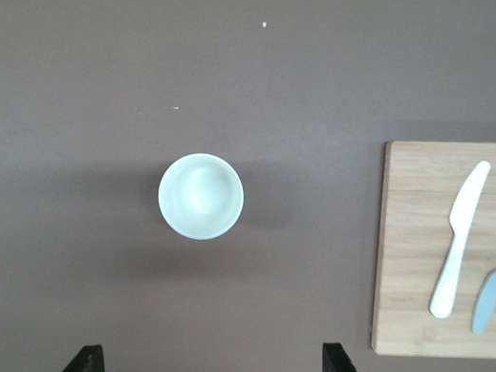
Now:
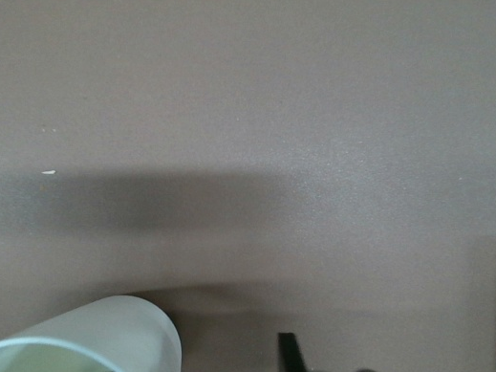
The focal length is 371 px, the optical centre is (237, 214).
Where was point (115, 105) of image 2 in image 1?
[208, 78]
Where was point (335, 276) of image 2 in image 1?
[306, 159]
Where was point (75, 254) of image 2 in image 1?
[187, 146]
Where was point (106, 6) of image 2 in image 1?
[205, 31]
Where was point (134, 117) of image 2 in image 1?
[216, 83]
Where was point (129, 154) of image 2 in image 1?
[214, 100]
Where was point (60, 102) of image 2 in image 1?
[183, 76]
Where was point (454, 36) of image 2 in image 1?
[363, 49]
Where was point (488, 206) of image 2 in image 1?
[376, 128]
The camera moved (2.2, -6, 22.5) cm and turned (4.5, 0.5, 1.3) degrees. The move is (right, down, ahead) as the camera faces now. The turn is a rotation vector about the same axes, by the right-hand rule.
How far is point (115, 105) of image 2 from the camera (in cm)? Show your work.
In image 1: (208, 78)
Lens distortion: small
Without the rotation = (208, 78) rotated by (-4.5, -0.5, -1.3) degrees = (203, 111)
Disparity in x = 203 - 115 = 88 px
Pixels from centre = 203 - 237 = -34 px
Depth = (focal length * move right - pixels from centre * move ahead) / disparity = (371 * 2.2 - (-34) * 22.5) / 88 = (816.2 - (-765)) / 88 = 1581.2 / 88 = 18.0 cm
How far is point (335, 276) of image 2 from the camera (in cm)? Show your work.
In image 1: (306, 159)
Lens distortion: small
Without the rotation = (306, 159) rotated by (-4.5, -0.5, -1.3) degrees = (301, 187)
Disparity in y = 187 - 276 = -89 px
Pixels from centre = 187 - 214 = -27 px
Depth = (focal length * move down - pixels from centre * move ahead) / disparity = (371 * (-6) - (-27) * 22.5) / (-89) = (-2226 - (-607.5)) / (-89) = -1618.5 / (-89) = 18.2 cm
